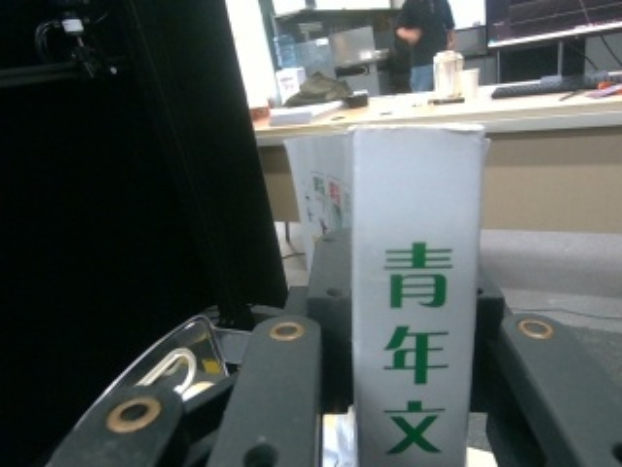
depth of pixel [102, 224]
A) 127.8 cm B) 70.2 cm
A
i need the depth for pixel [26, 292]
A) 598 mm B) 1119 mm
B
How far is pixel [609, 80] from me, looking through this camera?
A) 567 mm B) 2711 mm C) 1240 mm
C
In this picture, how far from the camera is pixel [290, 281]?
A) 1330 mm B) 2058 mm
B
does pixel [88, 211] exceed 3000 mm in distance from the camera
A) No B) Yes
A
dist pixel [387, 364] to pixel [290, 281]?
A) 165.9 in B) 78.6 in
B
